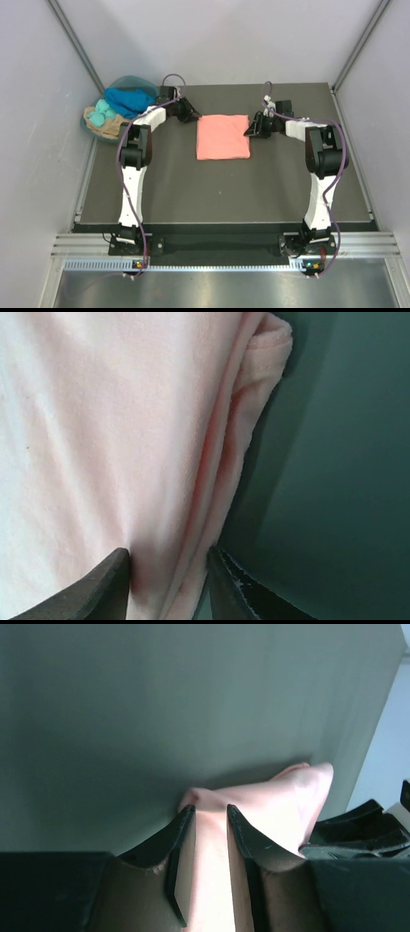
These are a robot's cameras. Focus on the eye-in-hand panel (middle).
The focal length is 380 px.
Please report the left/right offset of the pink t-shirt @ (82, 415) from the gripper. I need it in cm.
Roughly 3.3 cm left for the pink t-shirt @ (82, 415).

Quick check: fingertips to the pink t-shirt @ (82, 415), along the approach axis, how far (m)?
Roughly 0.039 m.

